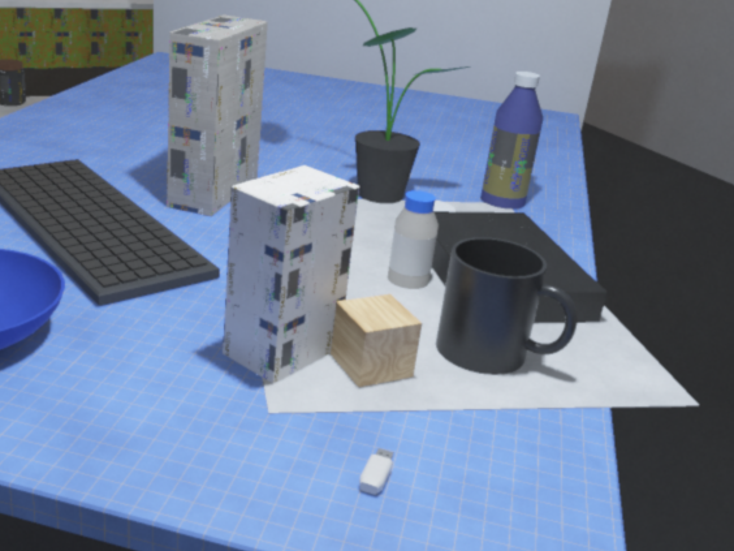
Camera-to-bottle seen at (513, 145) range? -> 108.3 cm.
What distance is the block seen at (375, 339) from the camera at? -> 68.5 cm.
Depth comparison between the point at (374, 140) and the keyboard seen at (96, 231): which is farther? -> The point at (374, 140).
